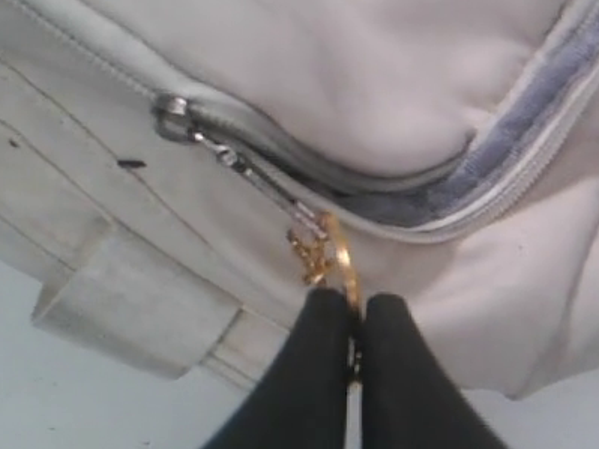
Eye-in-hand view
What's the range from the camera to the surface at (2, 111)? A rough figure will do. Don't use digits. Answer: seven inches
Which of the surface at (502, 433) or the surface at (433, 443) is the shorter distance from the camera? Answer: the surface at (433, 443)
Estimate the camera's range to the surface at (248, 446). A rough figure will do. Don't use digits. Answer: three inches
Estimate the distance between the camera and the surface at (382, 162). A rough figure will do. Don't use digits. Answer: eight inches
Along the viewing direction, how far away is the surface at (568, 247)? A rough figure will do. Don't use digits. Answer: seven inches
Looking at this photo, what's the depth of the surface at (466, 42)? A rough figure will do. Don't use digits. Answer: eight inches
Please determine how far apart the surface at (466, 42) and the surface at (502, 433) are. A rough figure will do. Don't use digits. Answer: ten inches
